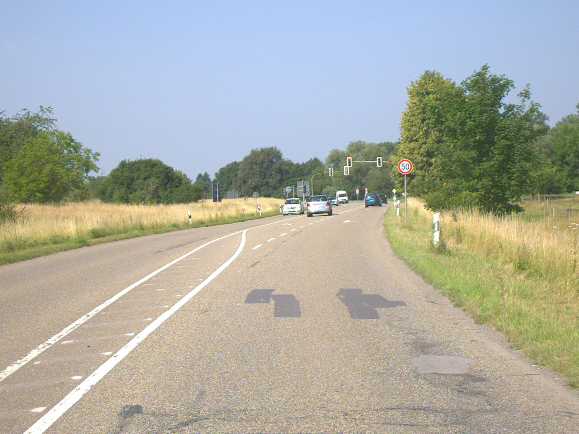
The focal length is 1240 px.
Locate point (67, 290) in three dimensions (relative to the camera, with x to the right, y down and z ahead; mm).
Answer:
(-3608, 1183, 20122)

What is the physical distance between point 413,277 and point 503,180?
84.0 ft

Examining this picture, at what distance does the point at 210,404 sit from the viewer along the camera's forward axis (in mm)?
9053

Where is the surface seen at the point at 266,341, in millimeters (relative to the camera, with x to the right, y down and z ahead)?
(-240, 1297, 13034)

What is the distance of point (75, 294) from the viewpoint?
19.1 meters

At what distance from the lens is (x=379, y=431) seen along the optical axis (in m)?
8.12

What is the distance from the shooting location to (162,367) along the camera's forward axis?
36.3 ft

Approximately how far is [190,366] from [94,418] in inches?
103

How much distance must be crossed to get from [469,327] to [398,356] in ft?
9.62

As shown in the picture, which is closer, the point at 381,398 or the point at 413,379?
the point at 381,398

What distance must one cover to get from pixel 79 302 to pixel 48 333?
3.91m

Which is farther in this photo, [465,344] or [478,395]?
[465,344]

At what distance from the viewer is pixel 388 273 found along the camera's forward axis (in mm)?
24099

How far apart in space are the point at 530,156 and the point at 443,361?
37204mm

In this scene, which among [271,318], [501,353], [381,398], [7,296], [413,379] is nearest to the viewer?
[381,398]

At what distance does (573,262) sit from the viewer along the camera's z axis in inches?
867

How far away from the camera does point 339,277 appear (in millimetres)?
22707

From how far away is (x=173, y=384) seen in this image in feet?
32.7

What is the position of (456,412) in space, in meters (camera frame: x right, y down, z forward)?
(1.20, 1.39, 8.88)

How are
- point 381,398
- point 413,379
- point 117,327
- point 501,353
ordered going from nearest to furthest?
point 381,398, point 413,379, point 501,353, point 117,327

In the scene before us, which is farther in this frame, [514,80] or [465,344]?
[514,80]

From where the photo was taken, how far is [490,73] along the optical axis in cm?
4804

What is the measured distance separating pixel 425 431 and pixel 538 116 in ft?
139
